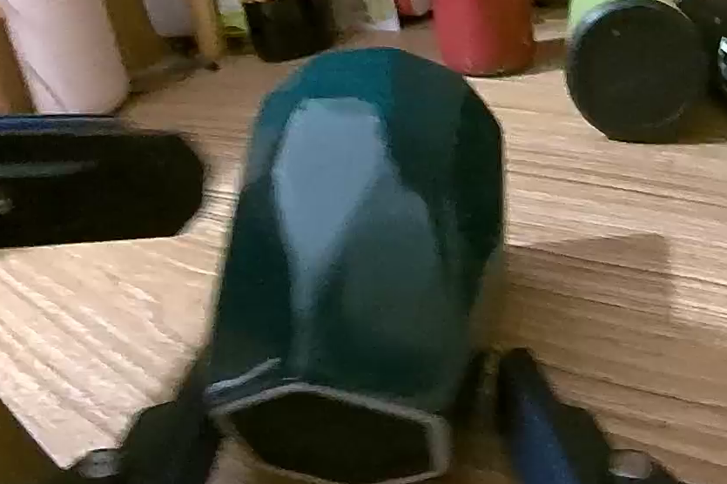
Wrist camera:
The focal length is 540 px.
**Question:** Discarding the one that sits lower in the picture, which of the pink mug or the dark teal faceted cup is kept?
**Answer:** the pink mug

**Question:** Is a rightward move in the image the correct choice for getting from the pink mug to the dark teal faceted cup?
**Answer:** yes

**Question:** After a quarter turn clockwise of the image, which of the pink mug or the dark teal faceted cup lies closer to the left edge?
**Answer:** the dark teal faceted cup

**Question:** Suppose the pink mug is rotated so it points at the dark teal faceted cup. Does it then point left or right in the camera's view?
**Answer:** right

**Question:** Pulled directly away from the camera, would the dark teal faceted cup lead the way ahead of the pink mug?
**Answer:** no

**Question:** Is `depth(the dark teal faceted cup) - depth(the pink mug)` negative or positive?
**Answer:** negative

